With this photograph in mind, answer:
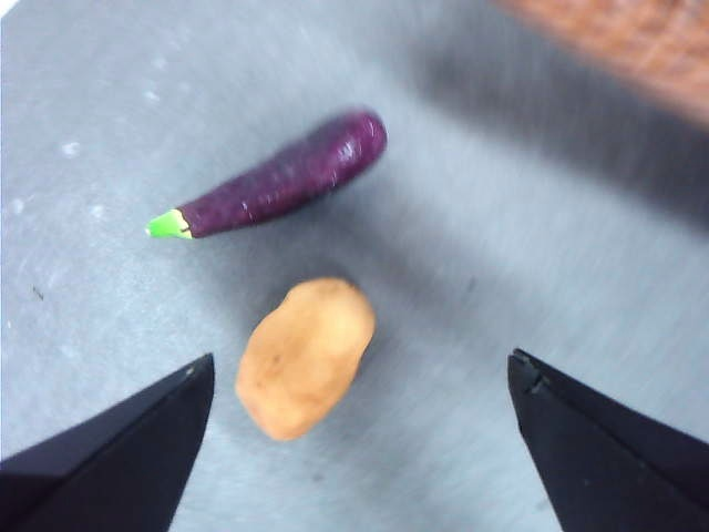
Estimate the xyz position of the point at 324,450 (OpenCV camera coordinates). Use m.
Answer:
(-0.023, 0.110, 0.302)

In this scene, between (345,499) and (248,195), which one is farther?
(248,195)

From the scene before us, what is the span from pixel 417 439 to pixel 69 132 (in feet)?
1.271

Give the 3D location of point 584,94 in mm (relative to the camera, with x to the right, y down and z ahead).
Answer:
(137, -107, 314)

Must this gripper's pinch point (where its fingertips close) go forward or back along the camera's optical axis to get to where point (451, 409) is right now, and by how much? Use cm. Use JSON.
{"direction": "forward", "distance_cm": 15.4}

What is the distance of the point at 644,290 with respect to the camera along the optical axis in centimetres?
27.4

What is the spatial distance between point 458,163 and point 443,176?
1.3 cm

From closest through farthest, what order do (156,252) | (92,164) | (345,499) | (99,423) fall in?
(99,423), (345,499), (156,252), (92,164)

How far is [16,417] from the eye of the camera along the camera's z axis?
1.228 ft

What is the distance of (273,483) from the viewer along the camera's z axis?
1.003ft

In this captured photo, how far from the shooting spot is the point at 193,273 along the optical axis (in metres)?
0.363

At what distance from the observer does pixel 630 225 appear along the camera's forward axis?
28.5cm

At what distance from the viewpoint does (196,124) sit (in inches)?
15.72

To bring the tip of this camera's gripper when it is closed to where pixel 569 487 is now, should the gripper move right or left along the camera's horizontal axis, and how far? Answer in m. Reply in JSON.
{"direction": "right", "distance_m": 0.033}

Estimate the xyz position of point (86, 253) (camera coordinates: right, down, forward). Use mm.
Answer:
(-216, -11, 396)

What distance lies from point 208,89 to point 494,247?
0.263 metres

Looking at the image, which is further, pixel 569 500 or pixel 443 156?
pixel 443 156

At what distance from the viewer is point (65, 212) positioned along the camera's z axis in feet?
1.359

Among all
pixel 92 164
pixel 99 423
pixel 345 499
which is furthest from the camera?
pixel 92 164

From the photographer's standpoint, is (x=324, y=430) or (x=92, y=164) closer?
(x=324, y=430)

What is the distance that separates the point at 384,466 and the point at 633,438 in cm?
23.5

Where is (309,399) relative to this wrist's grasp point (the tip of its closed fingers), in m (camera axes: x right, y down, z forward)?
(-0.028, 0.043, 0.131)

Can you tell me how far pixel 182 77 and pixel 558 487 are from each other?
426mm

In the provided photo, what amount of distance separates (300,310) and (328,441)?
0.087 meters

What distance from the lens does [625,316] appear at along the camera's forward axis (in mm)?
273

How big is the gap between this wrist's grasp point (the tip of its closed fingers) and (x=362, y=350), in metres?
0.150

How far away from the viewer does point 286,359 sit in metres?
0.265
